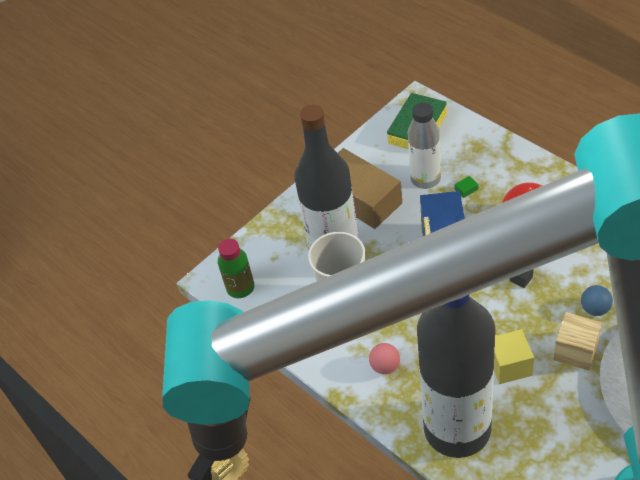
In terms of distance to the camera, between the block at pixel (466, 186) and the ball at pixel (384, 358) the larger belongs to the block.
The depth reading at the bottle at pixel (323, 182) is 1.33 m.
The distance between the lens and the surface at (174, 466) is 2.31 m.
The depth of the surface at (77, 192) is 2.90 m.
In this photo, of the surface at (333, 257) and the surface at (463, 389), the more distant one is the surface at (333, 257).
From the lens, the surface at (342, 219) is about 1.39 m away.
